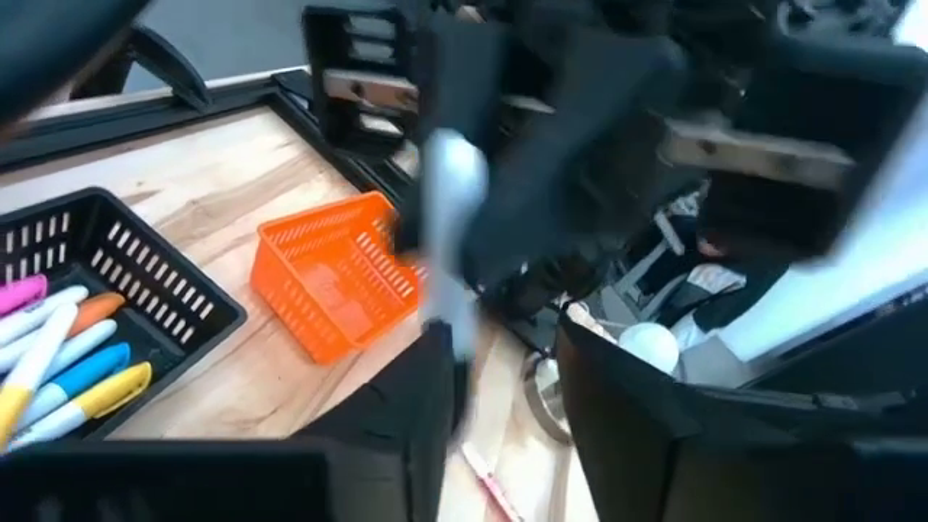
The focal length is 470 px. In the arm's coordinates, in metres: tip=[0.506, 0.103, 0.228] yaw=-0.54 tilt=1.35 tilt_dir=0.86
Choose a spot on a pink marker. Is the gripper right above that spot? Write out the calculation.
Pink marker: pixel (23, 290)
Where the gripper would land: below the image
Error right in the image ~ -0.149 m
Error up in the image ~ 0.111 m
Image right, in the arm's axes = (cos(yaw), sin(yaw)) = (cos(-0.54), sin(-0.54)) = (0.858, -0.514)
Image up, in the arm's axes = (-sin(yaw), cos(yaw)) = (0.514, 0.858)
Move = error right * image right + error up * image up = -0.149 * (0.858, -0.514) + 0.111 * (0.514, 0.858) = (-0.071, 0.172) m
New position = tip + move = (0.506, 0.103) + (-0.071, 0.172) = (0.435, 0.275) m
Length of the move = sqrt((-0.071)**2 + 0.172**2) = 0.186 m
Lined up (within 0.02 m)? 0.186 >= 0.02, so no
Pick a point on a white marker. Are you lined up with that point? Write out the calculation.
White marker: pixel (23, 319)
Where the gripper would land: below the image
Error right in the image ~ -0.140 m
Error up in the image ~ 0.097 m
Image right, in the arm's axes = (cos(yaw), sin(yaw)) = (cos(-0.54), sin(-0.54)) = (0.858, -0.514)
Image up, in the arm's axes = (-sin(yaw), cos(yaw)) = (0.514, 0.858)
Move = error right * image right + error up * image up = -0.140 * (0.858, -0.514) + 0.097 * (0.514, 0.858) = (-0.070, 0.155) m
New position = tip + move = (0.506, 0.103) + (-0.070, 0.155) = (0.436, 0.258) m
Length of the move = sqrt((-0.070)**2 + 0.155**2) = 0.170 m
Lined up (within 0.02 m)? 0.170 >= 0.02, so no
